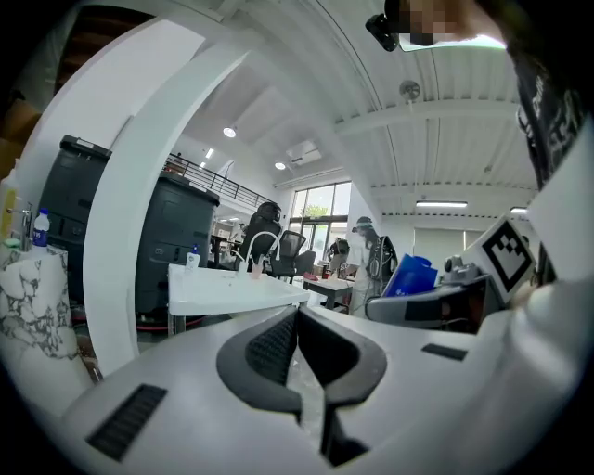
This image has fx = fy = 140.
Looking at this photo, would you say pixel (208, 313) is nearer to the camera than pixel (288, 175)?
(1) No (2) Yes
(2) Yes
In this picture, how far from the camera is pixel (169, 192)?
(1) 521 centimeters (2) 67 centimeters (3) 133 centimeters (4) 263 centimeters
(2) 67 centimeters
Tell me if pixel (346, 178) is nearer to the camera than 900 centimeters.
(1) No (2) Yes
(2) Yes
pixel (243, 196) or pixel (177, 156) nearer to camera
(1) pixel (243, 196) (2) pixel (177, 156)
(2) pixel (177, 156)
i need the depth for pixel (290, 122)
(1) 430 centimeters (2) 732 centimeters (3) 148 centimeters (4) 252 centimeters
(1) 430 centimeters
